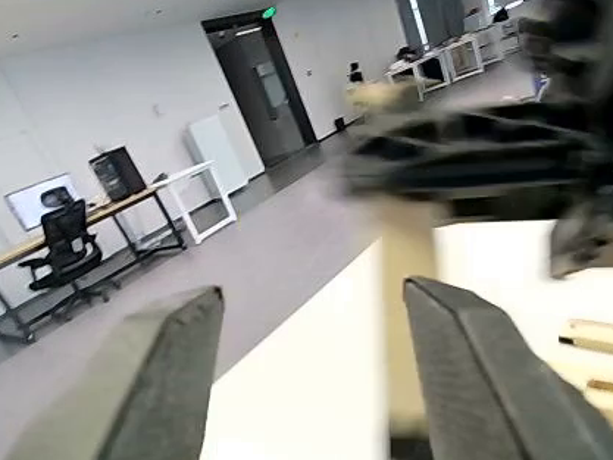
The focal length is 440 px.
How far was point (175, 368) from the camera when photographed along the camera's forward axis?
69 mm

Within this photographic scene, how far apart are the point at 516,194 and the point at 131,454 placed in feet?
0.504

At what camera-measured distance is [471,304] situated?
2.98 inches

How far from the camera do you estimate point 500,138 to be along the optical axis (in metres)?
0.168

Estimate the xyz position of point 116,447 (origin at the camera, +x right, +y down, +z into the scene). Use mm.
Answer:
(-24, 27, 52)

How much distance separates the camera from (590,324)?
1.237 ft

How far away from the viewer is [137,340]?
0.066 metres

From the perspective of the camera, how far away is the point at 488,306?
0.075 meters

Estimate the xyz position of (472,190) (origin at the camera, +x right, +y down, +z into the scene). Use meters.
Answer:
(0.058, -0.013, 0.162)

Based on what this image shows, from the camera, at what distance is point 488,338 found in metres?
0.068

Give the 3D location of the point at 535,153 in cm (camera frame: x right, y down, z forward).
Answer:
(7.8, -2.5, 16.1)

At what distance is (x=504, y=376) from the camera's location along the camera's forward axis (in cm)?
6.1

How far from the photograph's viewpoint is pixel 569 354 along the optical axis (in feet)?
1.147
